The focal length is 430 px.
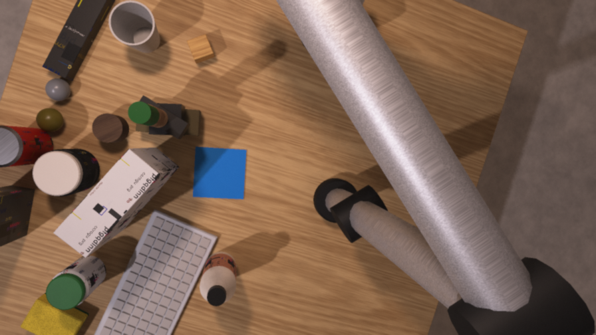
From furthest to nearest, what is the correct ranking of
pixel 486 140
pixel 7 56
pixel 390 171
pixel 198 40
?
1. pixel 7 56
2. pixel 486 140
3. pixel 198 40
4. pixel 390 171

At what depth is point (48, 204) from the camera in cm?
79.7

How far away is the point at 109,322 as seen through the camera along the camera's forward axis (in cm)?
80.7

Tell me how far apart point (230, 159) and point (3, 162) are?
36.7 cm

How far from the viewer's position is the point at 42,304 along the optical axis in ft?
2.520

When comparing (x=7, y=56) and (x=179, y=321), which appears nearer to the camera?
(x=179, y=321)

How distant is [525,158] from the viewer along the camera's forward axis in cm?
166.0

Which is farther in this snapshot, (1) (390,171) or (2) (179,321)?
(2) (179,321)

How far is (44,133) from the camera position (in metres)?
0.774

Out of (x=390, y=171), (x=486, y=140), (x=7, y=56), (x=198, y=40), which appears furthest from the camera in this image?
(x=7, y=56)

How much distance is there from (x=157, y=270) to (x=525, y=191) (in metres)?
1.432

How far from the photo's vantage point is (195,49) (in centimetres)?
78.2

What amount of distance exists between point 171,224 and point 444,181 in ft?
2.062

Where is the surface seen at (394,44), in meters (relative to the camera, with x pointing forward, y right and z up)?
(0.871, 0.196, 0.250)

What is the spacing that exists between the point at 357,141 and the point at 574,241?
4.372 ft

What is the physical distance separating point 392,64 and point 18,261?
31.61 inches

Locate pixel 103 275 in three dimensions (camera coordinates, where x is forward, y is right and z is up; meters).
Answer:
(0.795, -0.360, -0.200)

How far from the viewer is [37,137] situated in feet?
2.406

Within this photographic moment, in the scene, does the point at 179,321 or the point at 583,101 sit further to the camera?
the point at 583,101

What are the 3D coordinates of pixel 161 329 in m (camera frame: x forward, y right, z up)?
(0.821, -0.260, -0.309)

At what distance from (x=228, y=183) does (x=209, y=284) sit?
20.7cm

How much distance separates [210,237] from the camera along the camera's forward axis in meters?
0.827

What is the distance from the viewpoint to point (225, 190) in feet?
2.747
